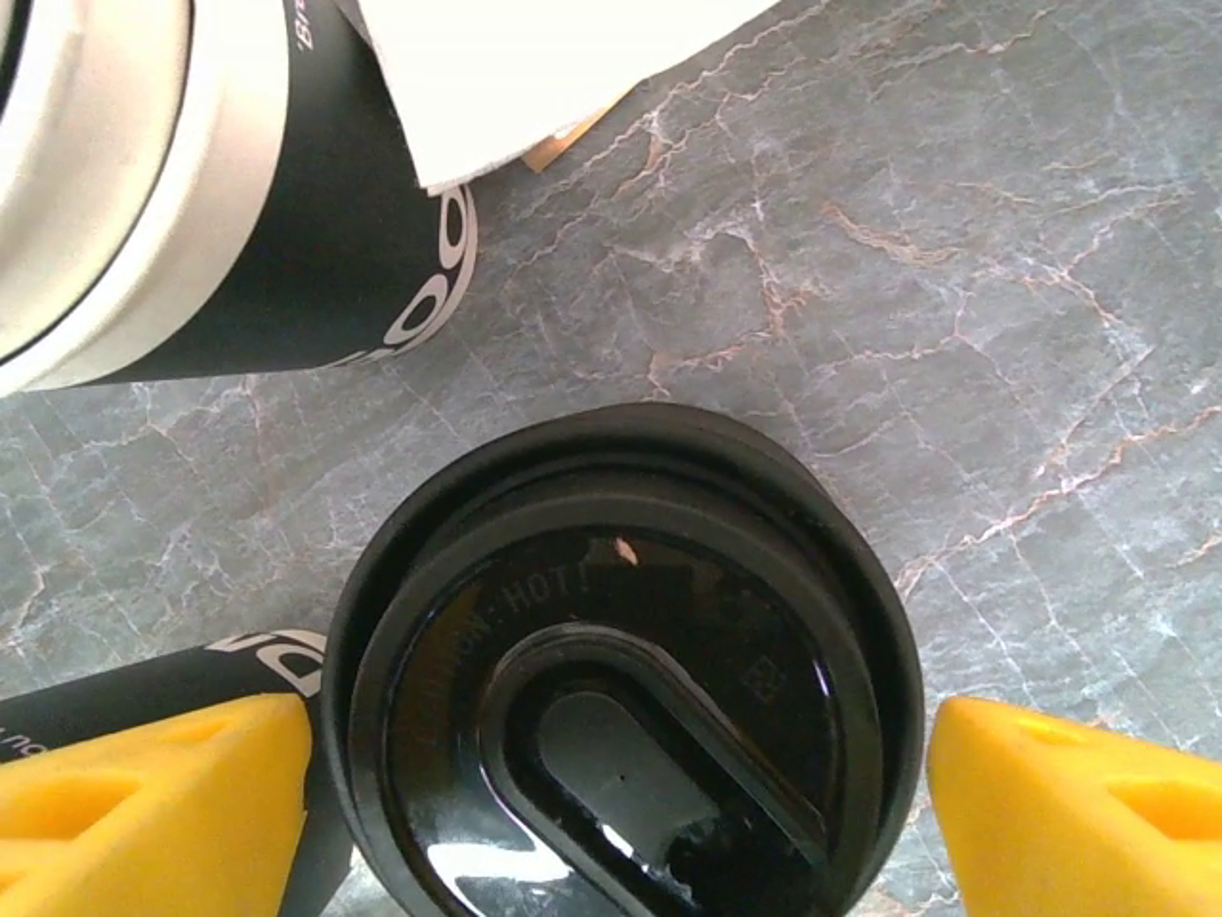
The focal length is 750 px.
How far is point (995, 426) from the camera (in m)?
0.165
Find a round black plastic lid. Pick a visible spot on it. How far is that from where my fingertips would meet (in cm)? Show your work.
Where the fingertips would meet: pixel (621, 733), depth ≈ 9.3 cm
Round black plastic lid: pixel (621, 734), depth ≈ 9.5 cm
Ahead = object depth - fingertip depth = 9.5 - 9.3 = 0.2 cm
Right of the fingertips ≈ 0.0 cm
Down from the fingertips ≈ 0.1 cm
Straight-line distance = √(ahead² + right² + down²) = √(0.2² + 0.0² + 0.1²) = 0.2 cm
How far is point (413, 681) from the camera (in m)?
0.099
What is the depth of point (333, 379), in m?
0.194
